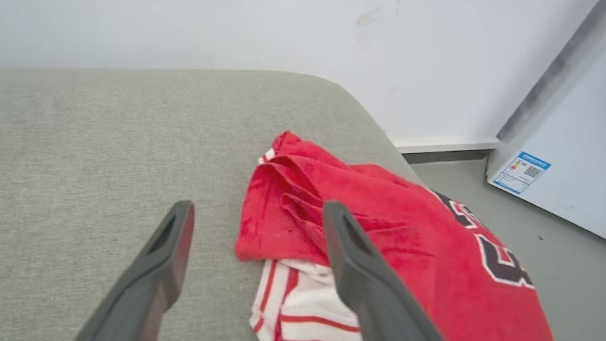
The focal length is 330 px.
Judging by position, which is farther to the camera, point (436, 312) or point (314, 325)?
point (436, 312)

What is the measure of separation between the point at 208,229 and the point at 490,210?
0.794m

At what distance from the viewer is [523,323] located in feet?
0.745

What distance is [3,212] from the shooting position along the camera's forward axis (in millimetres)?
191

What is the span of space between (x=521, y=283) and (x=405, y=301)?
22.3 cm

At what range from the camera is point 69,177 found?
22.6cm

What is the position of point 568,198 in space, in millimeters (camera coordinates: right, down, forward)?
(596, 64, 810)

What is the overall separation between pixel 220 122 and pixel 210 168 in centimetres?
6.9

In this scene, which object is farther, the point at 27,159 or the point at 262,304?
the point at 27,159

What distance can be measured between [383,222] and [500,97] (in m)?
0.780

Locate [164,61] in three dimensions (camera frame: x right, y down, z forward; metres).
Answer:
(-0.235, -0.186, 0.542)

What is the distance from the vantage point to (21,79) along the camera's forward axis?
1.044ft

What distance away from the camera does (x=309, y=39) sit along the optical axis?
0.603 meters

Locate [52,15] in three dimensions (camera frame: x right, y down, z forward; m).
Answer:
(-0.366, -0.230, 0.442)

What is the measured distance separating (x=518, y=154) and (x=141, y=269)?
2.947 ft

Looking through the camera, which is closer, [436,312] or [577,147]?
[436,312]

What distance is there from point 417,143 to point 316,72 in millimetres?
358

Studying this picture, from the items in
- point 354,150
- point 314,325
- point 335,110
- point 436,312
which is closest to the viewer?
point 314,325

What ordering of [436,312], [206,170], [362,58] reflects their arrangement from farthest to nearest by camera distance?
[362,58] > [206,170] > [436,312]

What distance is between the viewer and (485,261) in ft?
0.778

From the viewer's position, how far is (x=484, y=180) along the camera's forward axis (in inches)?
35.93

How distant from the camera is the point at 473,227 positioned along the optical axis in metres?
0.257

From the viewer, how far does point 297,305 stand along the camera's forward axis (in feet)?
0.592
